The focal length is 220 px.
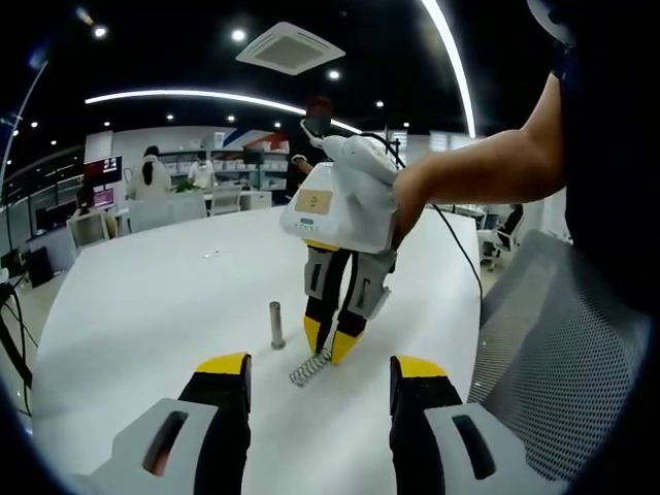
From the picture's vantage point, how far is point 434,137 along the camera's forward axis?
3.982m

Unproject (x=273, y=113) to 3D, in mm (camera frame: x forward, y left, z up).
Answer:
(4365, 1279, 3447)

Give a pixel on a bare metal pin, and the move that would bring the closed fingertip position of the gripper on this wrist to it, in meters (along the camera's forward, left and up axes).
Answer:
[276, 325], offset (0.105, 0.056, -0.015)

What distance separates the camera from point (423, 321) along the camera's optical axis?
0.938ft

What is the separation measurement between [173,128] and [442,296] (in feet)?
17.579

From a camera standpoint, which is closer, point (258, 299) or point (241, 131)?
point (258, 299)

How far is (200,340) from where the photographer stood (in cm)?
22.3

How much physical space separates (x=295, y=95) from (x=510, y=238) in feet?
15.370

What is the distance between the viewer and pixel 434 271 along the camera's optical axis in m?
0.460

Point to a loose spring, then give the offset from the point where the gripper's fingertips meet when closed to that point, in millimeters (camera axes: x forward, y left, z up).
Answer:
[306, 367], offset (90, 24, -57)

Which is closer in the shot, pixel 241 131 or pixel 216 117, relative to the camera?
pixel 216 117

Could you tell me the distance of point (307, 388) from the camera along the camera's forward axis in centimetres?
18.0

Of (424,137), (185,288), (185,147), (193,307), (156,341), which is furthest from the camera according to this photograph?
(424,137)

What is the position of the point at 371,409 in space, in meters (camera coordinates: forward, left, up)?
(0.156, -0.040, -0.136)

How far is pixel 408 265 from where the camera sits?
493 millimetres

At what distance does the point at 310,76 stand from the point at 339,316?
4.245 meters

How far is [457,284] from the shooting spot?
15.79 inches

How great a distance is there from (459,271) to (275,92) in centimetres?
454.4

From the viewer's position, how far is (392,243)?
0.583ft
